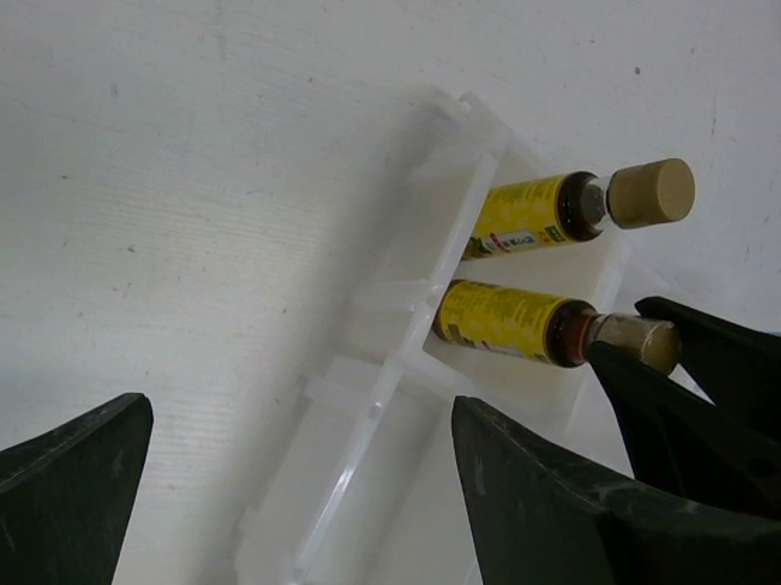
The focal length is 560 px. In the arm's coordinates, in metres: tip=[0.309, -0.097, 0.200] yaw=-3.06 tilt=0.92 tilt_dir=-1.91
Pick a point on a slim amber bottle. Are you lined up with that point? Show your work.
Slim amber bottle: pixel (534, 325)
Going straight down, the gripper lands at: (160, 354)
Error right in the image ≈ 0.173 m
Error up in the image ≈ 0.016 m
Image right, in the arm's axes = (cos(yaw), sin(yaw)) = (cos(-3.06), sin(-3.06)) = (-0.997, -0.082)
Image up, in the arm's axes = (-sin(yaw), cos(yaw)) = (0.082, -0.997)
Move = error right × image right + error up × image up = 0.173 × (-0.997, -0.082) + 0.016 × (0.082, -0.997) = (-0.171, -0.030) m
Target = tip + move = (0.309, -0.097) + (-0.171, -0.030) = (0.138, -0.127) m
Length of the move = √((-0.171)² + (-0.030)²) = 0.174 m
Lined up (within 0.02 m)? 0.174 ≥ 0.02, so no
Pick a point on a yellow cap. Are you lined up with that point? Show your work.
Yellow cap: pixel (650, 194)
Going straight down, the gripper lands at: (160, 354)
Error right in the image ≈ 0.180 m
Error up in the image ≈ 0.076 m
Image right, in the arm's axes = (cos(yaw), sin(yaw)) = (cos(-3.06), sin(-3.06)) = (-0.997, -0.082)
Image up, in the arm's axes = (-sin(yaw), cos(yaw)) = (0.082, -0.997)
Move = error right × image right + error up × image up = 0.180 × (-0.997, -0.082) + 0.076 × (0.082, -0.997) = (-0.173, -0.091) m
Target = tip + move = (0.309, -0.097) + (-0.173, -0.091) = (0.136, -0.188) m
Length of the move = √((-0.173)² + (-0.091)²) = 0.195 m
Lined up (within 0.02 m)? 0.195 ≥ 0.02, so no
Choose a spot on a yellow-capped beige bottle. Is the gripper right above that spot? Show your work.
Yellow-capped beige bottle: pixel (557, 211)
Going straight down, the gripper lands at: (160, 354)
Error right in the image ≈ 0.177 m
Error up in the image ≈ 0.075 m
Image right, in the arm's axes = (cos(yaw), sin(yaw)) = (cos(-3.06), sin(-3.06)) = (-0.997, -0.082)
Image up, in the arm's axes = (-sin(yaw), cos(yaw)) = (0.082, -0.997)
Move = error right × image right + error up × image up = 0.177 × (-0.997, -0.082) + 0.075 × (0.082, -0.997) = (-0.170, -0.089) m
Target = tip + move = (0.309, -0.097) + (-0.170, -0.089) = (0.139, -0.186) m
Length of the move = √((-0.170)² + (-0.089)²) = 0.192 m
Lined up (within 0.02 m)? 0.192 ≥ 0.02, so no
